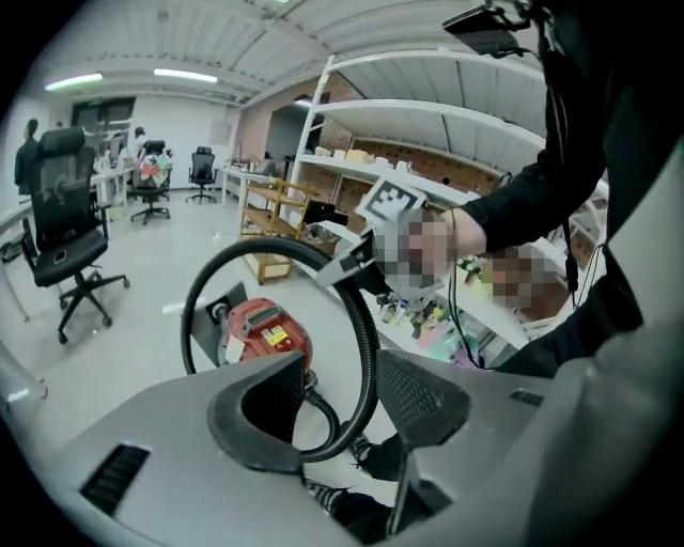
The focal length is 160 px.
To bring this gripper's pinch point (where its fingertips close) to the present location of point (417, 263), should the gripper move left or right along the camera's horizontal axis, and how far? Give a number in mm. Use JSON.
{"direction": "right", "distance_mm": 84}

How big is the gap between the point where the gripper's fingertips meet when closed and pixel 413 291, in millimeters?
130

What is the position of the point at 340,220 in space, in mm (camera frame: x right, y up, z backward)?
(-29, 417, -1260)

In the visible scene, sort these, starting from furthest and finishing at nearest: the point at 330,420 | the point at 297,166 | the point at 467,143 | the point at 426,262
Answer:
the point at 297,166 > the point at 467,143 > the point at 330,420 > the point at 426,262

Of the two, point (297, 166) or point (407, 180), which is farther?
point (297, 166)

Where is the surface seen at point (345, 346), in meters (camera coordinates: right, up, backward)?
(0.011, -0.483, -1.005)

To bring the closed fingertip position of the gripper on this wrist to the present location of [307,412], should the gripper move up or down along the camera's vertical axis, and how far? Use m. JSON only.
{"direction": "down", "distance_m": 0.592}

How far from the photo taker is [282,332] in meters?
0.47

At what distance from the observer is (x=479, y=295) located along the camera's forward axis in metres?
0.82

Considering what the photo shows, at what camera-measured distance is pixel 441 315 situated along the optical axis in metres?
0.96

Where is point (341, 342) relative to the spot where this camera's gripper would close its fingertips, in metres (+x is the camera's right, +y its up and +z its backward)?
(-0.025, -0.408, -0.916)

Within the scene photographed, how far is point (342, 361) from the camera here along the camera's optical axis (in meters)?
0.90

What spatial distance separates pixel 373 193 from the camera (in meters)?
0.20

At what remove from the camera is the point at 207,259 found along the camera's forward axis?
4.173 ft

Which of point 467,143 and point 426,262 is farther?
point 467,143

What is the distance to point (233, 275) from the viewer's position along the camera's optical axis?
1.23 m

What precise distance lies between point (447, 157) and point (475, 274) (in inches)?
38.72

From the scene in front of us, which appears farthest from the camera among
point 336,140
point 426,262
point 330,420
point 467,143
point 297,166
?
point 336,140

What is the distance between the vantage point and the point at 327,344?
97.8cm

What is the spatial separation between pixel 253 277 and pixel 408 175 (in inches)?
53.37

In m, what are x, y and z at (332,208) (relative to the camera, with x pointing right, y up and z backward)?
(-0.099, 0.570, -1.388)

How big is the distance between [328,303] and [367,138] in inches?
64.97

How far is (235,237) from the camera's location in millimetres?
1784

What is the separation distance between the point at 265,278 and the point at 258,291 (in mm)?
137

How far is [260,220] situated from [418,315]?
4.602ft

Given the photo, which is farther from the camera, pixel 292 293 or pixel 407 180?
pixel 292 293

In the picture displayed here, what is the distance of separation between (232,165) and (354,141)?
8.132 ft
